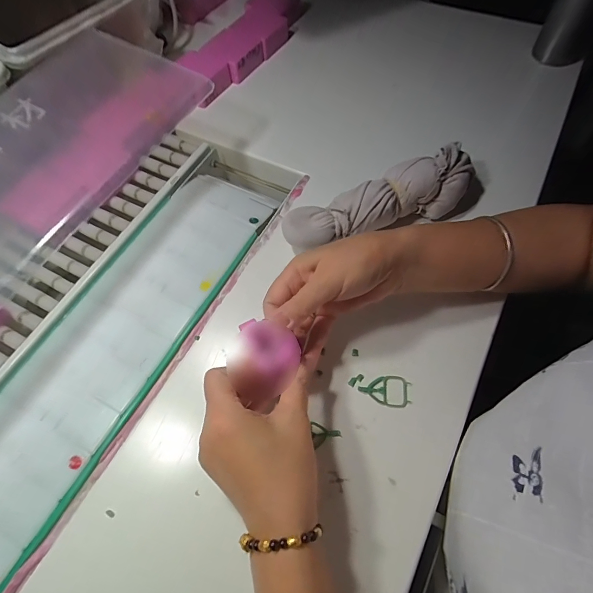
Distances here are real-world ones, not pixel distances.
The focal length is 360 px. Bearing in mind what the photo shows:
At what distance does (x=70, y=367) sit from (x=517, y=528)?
1.231 feet

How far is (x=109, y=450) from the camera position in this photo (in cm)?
30.5

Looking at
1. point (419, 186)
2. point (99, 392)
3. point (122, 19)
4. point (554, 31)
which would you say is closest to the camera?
point (99, 392)

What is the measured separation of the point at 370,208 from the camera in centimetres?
36.1

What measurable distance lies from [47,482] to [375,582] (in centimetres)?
27.1

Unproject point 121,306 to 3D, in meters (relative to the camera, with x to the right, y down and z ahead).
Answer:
(-0.175, 0.011, 0.357)

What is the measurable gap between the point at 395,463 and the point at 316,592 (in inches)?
4.81

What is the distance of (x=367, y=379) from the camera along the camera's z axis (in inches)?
12.76

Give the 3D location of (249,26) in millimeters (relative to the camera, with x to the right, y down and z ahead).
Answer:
(-73, -418, 575)

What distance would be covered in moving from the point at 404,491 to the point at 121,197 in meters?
0.44

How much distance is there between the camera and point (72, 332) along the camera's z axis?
0.35m

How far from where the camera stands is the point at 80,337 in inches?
13.55

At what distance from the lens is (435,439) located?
0.982 feet

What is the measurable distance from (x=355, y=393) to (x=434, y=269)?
12.8cm

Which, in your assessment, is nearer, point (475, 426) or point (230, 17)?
point (475, 426)

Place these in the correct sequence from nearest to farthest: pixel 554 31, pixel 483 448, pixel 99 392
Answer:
pixel 483 448 → pixel 99 392 → pixel 554 31

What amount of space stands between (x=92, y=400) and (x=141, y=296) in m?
0.11

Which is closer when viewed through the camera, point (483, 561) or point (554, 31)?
point (483, 561)

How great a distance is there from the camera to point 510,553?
20.7 cm

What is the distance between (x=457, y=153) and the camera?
0.37 meters

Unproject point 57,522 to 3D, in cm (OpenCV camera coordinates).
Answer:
(-19.2, 18.2, 27.8)

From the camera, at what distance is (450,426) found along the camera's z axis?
0.30m

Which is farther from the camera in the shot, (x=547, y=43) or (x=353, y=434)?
(x=547, y=43)
